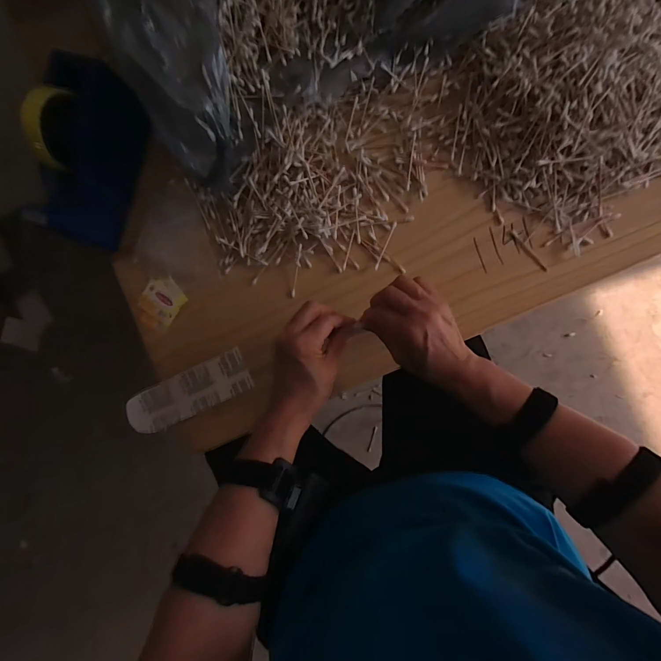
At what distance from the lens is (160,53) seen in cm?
33.4

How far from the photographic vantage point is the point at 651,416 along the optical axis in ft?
2.898

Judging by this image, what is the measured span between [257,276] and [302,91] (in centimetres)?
22.8

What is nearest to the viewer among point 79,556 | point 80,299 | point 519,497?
point 519,497

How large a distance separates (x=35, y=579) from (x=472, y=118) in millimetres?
1601

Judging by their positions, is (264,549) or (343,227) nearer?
(264,549)

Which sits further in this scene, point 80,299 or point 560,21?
point 80,299

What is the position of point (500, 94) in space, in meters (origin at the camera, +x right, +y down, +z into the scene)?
(0.207, -0.287, 0.428)

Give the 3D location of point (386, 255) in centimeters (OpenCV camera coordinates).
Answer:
(7.3, -9.9, 46.1)

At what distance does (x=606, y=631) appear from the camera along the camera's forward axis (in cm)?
19.4

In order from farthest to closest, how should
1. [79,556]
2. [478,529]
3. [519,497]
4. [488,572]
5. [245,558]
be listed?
1. [79,556]
2. [519,497]
3. [478,529]
4. [245,558]
5. [488,572]

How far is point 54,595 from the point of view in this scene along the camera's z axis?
1.117 meters

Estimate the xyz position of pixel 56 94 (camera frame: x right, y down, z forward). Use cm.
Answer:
(-29.0, -25.0, 37.3)

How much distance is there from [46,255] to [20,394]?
50.2cm

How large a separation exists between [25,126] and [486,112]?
1.719ft

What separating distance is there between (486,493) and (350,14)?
0.587m

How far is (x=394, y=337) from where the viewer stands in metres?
0.350

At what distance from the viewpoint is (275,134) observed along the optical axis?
441 millimetres

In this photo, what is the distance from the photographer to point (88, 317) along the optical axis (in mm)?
1039

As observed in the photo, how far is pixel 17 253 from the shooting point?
2.970ft

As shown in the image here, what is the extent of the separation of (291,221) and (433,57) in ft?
0.907

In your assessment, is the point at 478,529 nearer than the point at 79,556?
Yes

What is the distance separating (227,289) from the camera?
1.555 feet
